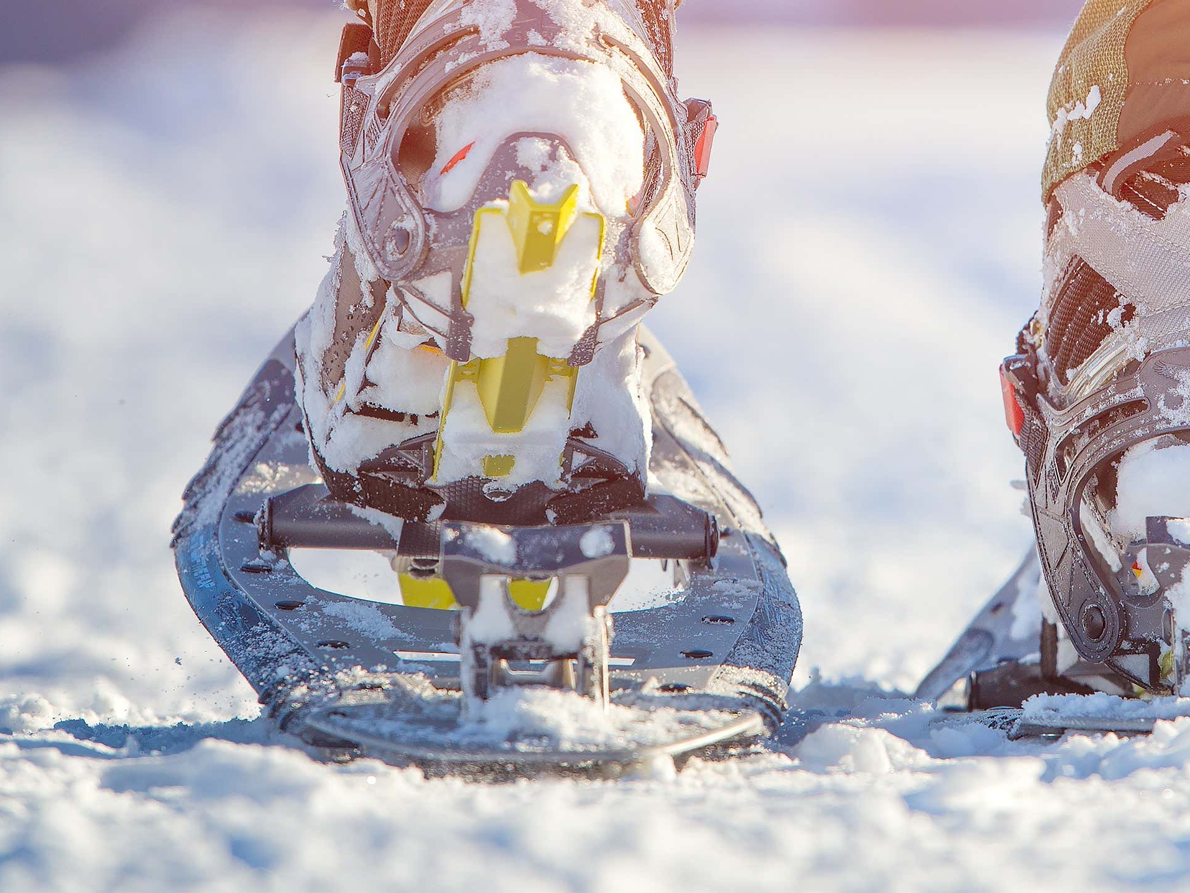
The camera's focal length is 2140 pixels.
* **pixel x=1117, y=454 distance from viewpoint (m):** 0.73
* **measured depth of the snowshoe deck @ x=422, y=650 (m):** 0.77
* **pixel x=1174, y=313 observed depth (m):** 0.74
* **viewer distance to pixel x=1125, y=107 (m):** 0.78
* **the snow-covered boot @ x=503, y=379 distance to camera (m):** 0.67
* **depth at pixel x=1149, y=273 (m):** 0.75
